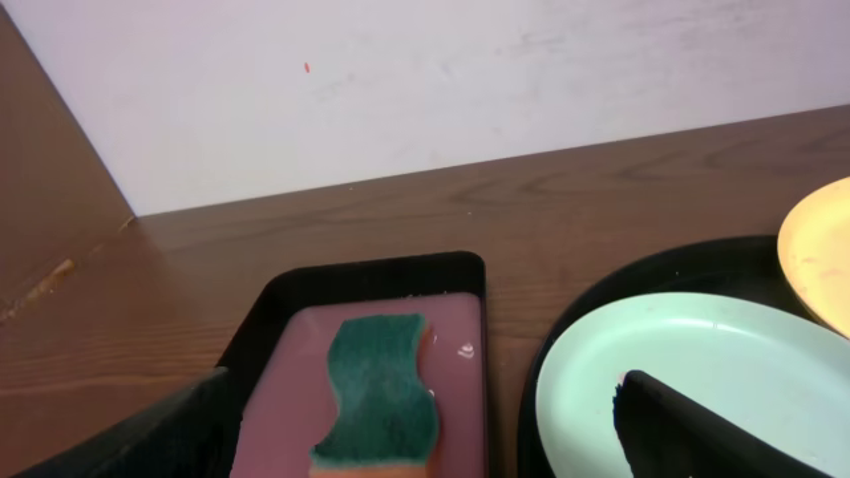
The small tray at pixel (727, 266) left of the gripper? nope
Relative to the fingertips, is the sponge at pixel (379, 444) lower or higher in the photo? The sponge at pixel (379, 444) is lower in the photo.
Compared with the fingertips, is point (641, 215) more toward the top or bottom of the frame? Point (641, 215) is closer to the top edge than the fingertips.
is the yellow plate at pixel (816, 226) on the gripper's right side yep
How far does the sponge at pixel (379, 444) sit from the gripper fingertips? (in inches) Close to 6.3 inches.
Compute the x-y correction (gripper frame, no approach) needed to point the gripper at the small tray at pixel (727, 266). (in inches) In the tool frame, pointing the fingers straight at the small tray at pixel (727, 266) calls for a shift of 9.0 inches to the right and 3.6 inches down.
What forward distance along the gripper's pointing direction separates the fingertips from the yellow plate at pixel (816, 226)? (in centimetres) About 21.1 centimetres, forward only.
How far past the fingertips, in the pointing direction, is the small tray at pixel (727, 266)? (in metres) 0.216 metres along the approach axis.
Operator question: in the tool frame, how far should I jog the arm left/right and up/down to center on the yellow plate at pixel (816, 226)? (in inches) It's 11.0 inches to the right and 2.2 inches down in the gripper's frame.
